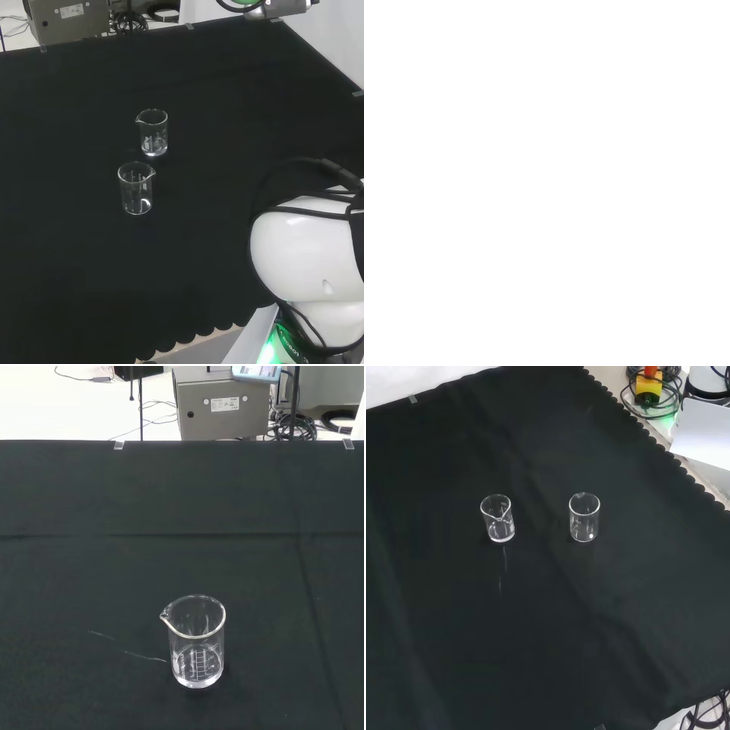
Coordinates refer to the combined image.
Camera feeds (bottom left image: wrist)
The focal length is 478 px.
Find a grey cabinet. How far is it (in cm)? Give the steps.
Position in the image: (223, 401)
Edge pixels: (177, 403), (268, 403)
Size in the image = 268 - 177 = 91 px
Physical size: about 43.1 cm
Depth = focal length * physical size / size in the image = 478 * 43.1 / 91 = 226.4 cm
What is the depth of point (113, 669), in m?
0.594
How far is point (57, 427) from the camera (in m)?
2.531
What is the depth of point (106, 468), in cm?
95.3
